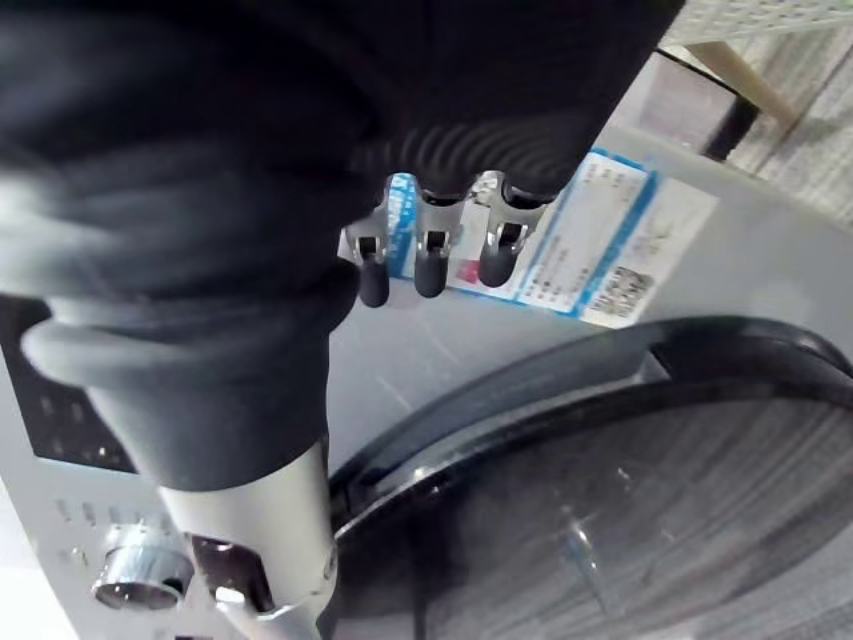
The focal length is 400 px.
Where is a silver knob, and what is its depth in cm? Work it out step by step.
Pixel: (133, 582)
Opposite edges: (105, 560), (190, 582)
Span in the image = √((190 − 105)² + (582 − 560)²) = 88 px
Real span ≈ 4.8 cm
Depth = focal length × real span / span in the image = 400 × 4.8 / 88 = 21.8 cm
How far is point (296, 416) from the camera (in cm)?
6.4
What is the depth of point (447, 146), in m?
0.063
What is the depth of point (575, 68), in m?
0.054
